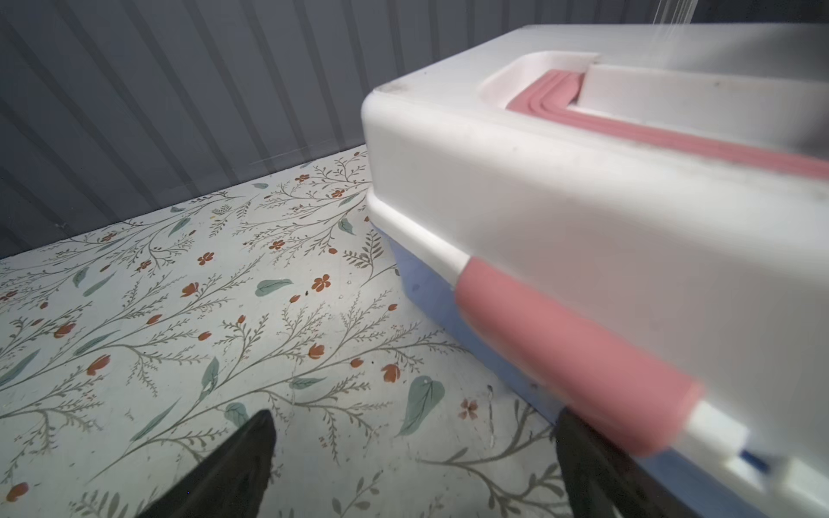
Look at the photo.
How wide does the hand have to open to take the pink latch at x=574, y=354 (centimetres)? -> Around 2.2 cm.
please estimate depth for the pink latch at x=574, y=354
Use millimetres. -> Around 81 mm.
